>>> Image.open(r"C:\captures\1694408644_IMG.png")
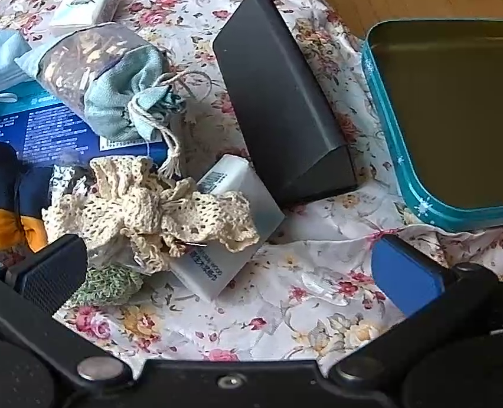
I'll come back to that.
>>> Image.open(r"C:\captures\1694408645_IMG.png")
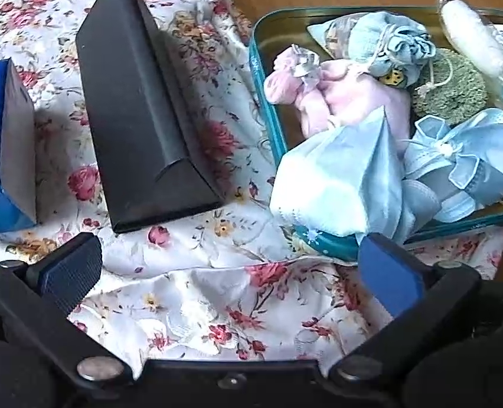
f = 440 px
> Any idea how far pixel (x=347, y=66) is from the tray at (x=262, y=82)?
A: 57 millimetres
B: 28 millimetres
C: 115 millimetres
A
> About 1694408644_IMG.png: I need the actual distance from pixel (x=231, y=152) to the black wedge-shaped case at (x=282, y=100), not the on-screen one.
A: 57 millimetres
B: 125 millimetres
A
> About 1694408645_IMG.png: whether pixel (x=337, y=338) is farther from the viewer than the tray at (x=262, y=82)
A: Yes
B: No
B
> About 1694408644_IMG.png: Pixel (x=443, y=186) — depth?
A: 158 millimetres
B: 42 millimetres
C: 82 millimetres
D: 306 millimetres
D
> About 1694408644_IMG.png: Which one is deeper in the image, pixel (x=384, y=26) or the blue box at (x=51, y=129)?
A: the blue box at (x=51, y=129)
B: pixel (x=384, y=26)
B
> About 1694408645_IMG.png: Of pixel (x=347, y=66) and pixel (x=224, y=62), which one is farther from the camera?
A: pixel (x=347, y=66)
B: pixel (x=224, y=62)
B
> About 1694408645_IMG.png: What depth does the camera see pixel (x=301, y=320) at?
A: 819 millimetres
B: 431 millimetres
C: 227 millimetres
C
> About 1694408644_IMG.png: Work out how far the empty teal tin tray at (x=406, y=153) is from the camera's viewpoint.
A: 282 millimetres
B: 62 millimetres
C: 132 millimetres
A
